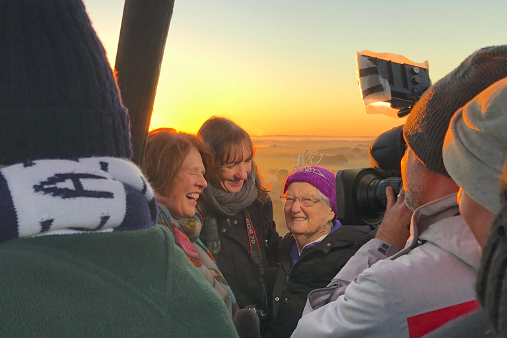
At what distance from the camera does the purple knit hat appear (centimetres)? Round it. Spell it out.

One hundred eighty centimetres.

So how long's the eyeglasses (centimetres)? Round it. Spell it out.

Fourteen centimetres.

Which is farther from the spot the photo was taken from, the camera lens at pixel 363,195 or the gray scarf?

The gray scarf.

